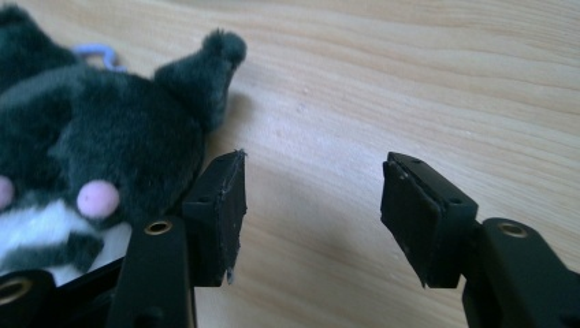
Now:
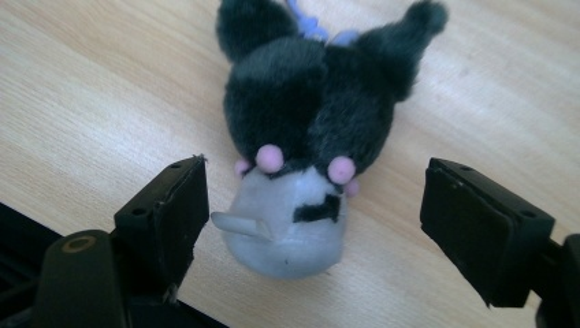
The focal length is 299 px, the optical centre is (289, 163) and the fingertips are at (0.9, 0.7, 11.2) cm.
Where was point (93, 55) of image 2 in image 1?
out of view
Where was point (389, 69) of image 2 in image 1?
[184, 95]
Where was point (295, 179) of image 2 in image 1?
[24, 214]
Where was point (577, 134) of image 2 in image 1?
[436, 152]
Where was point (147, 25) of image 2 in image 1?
out of view
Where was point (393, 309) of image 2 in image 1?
out of view
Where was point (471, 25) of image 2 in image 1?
[298, 66]
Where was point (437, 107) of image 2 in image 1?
[278, 143]
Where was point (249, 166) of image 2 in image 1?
out of view
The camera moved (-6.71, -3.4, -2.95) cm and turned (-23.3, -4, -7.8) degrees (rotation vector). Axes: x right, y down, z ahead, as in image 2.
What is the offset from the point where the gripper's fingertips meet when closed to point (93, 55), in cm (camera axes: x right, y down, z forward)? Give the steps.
Match in image 1: out of view, so can't triangulate
Depth by eye: about 15.3 cm
Right of the camera: about -10.2 cm
Down from the camera: about -5.6 cm
From the fingertips = (right, down, depth) - fingertips = (-10.2, -5.6, 15.3) - (0.9, 0.7, 11.2) = (-11.1, -6.3, 4.1) cm
If I closed now, would that point be between the fingertips? no
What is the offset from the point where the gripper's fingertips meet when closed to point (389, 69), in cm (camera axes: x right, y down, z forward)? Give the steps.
Match in image 1: (184, 95)
Lens distortion: small
Without the rotation = (184, 95) rotated by (23.3, 4, 7.8) degrees = (209, -68)
Shift in x = 209 - 389 = -180 px
Pixels from centre = 209 - 289 = -80 px
Depth = (focal length * move right - pixels from centre * move ahead) / shift = (299 * (-6.71) - (-80) * (-2.95)) / (-180) = (-2006.29 - 236) / (-180) = -2242.29 / (-180) = 12.5 cm
Right of the camera = (x - centre x) * depth / focal length = (389 - 289) * 12.5 / 299 = 4.2 cm
Down from the camera = (y - centre y) * depth / focal length = (69 - 163) * 12.5 / 299 = -3.9 cm
From the fingertips = (right, down, depth) - fingertips = (4.2, -3.9, 12.5) - (0.9, 0.7, 11.2) = (3.3, -4.6, 1.3) cm
If I closed now, would that point be between the fingertips? no
